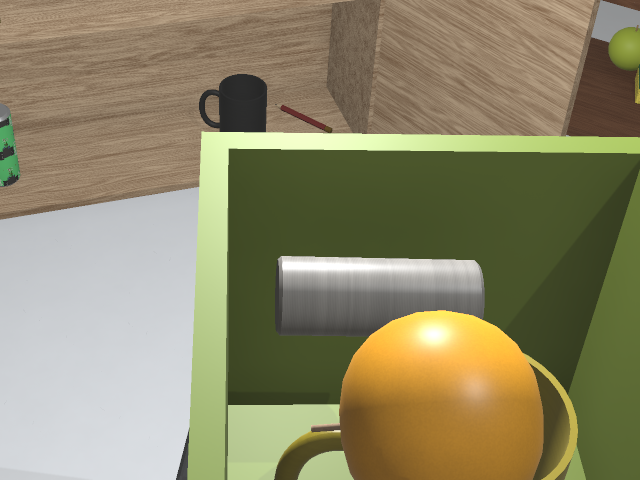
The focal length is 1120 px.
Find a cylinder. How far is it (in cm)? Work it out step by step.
Location: (369, 292)
Edges: (275, 295), (484, 298)
Span in pixels = sqrt((484 - 275)**2 + (298 - 295)**2) = 209 px
True span ~ 8.5 cm
Distance = focal length * true span / span in pixels = 1120 * 8.5 / 209 = 45.6 cm
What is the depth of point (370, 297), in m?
0.451
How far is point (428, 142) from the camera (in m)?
0.474
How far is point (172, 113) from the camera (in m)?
1.969
